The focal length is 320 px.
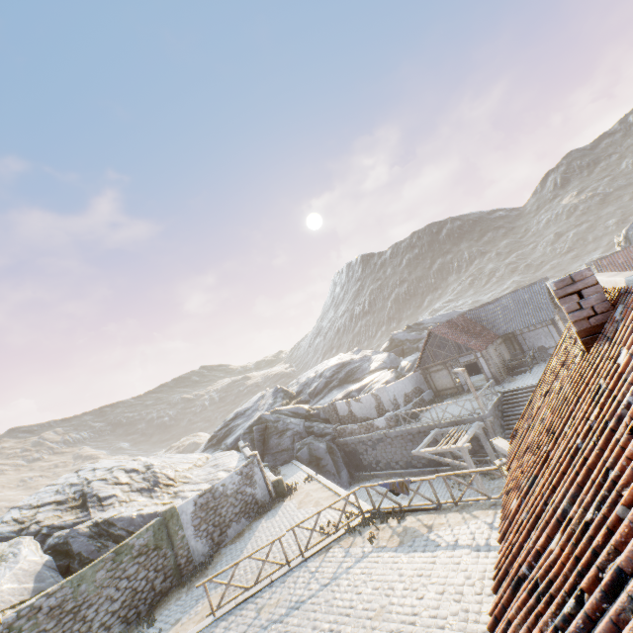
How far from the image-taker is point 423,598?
8.30 metres

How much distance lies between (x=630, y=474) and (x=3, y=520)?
28.4 m

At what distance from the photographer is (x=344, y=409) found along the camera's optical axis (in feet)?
95.6

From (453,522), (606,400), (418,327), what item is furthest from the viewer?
(418,327)

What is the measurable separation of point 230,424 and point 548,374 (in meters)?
37.0

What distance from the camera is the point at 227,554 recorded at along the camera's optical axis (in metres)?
15.5

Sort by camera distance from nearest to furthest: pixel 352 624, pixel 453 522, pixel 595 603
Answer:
1. pixel 595 603
2. pixel 352 624
3. pixel 453 522

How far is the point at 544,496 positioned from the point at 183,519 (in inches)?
678

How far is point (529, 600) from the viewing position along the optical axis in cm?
295

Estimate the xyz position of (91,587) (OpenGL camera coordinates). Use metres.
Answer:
(-8.86, -10.66, -12.47)

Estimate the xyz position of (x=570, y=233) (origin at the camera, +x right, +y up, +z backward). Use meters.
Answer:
(63.17, 20.57, -78.81)

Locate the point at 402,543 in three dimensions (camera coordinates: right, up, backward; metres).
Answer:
(2.93, -7.78, -10.85)

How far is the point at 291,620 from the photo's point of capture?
951 cm

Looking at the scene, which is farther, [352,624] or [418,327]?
[418,327]

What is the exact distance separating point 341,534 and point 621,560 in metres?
13.2

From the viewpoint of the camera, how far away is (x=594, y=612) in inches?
80.7

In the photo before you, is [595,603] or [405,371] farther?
[405,371]

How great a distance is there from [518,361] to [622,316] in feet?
78.5

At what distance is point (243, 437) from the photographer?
31781mm

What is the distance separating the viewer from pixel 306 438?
28.5m

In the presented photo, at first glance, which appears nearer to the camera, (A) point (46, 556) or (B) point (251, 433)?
(A) point (46, 556)

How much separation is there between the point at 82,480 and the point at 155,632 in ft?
53.0

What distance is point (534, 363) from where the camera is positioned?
1011 inches
